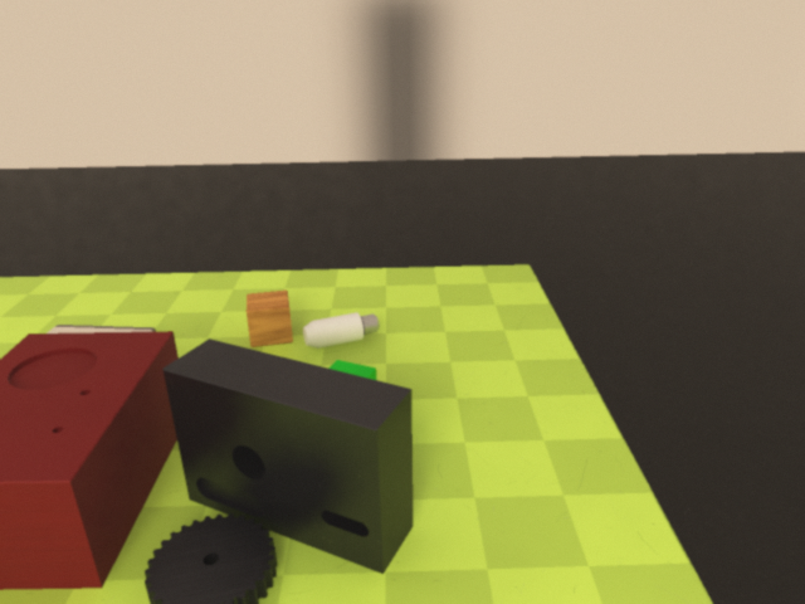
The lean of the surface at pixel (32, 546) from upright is 0 degrees.
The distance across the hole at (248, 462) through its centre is 1.8 cm.
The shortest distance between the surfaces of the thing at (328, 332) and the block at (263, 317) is 0.9 cm.
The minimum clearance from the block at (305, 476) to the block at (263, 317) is 12.7 cm.
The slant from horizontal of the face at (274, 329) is 90 degrees.
